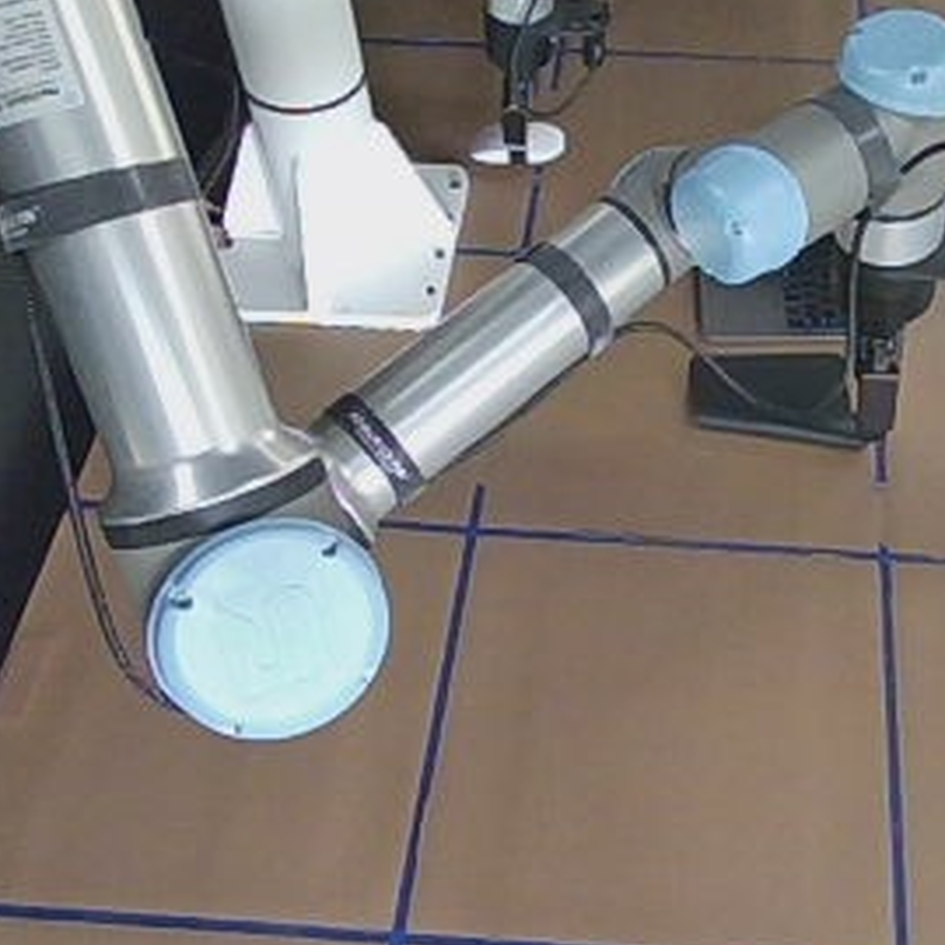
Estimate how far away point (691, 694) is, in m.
1.149
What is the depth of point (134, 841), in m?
1.069
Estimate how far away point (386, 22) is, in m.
1.746
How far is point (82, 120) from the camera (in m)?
0.579
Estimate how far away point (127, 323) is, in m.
0.606
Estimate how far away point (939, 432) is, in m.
1.333
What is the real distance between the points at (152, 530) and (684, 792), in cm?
58.0
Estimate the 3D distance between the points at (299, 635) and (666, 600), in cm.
59.9
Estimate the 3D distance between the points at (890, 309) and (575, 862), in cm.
50.3
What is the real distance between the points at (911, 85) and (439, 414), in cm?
34.5
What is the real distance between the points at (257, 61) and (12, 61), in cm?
73.4
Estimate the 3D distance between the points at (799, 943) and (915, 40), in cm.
65.8
